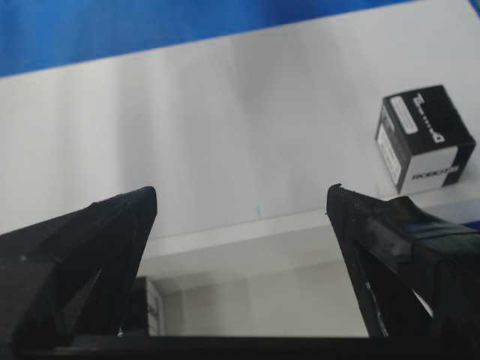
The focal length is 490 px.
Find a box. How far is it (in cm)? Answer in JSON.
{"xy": [425, 142], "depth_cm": 33.9}
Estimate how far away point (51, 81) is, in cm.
49.7
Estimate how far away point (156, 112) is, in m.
0.46
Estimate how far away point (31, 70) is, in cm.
62.1
